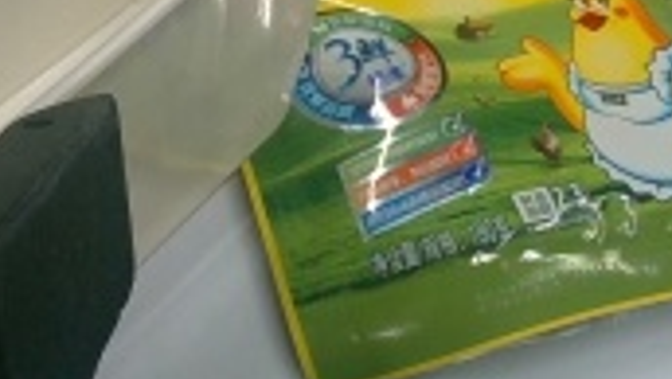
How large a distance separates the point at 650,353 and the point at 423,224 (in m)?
0.065

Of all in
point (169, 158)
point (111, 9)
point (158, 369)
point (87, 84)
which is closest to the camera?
point (87, 84)

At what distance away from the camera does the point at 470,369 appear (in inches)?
7.56

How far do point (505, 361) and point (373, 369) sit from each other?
0.108 feet

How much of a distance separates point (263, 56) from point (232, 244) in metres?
0.054

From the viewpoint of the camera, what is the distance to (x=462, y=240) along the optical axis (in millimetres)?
189

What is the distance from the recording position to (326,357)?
0.184m

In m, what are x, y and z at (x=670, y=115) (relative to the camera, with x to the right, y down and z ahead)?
(0.087, -0.019, 0.219)

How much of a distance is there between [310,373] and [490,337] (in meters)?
0.040

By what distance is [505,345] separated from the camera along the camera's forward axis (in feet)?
0.601

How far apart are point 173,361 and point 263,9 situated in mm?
80

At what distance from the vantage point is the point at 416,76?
0.706 ft

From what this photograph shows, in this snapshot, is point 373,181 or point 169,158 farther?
point 373,181

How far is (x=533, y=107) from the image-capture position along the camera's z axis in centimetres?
21.4

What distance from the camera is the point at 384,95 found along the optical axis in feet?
0.690

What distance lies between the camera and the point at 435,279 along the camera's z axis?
18.6 centimetres

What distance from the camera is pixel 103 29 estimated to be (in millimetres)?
223

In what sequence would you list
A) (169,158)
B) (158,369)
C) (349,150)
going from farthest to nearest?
(349,150), (158,369), (169,158)

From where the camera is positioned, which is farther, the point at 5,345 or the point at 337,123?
the point at 337,123

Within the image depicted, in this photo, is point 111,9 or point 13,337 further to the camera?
point 111,9

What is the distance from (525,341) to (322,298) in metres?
0.045

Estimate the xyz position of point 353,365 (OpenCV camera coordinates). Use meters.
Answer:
(0.004, 0.038, 0.184)

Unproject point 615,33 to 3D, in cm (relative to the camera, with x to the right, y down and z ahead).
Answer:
(7.8, -4.4, 23.4)
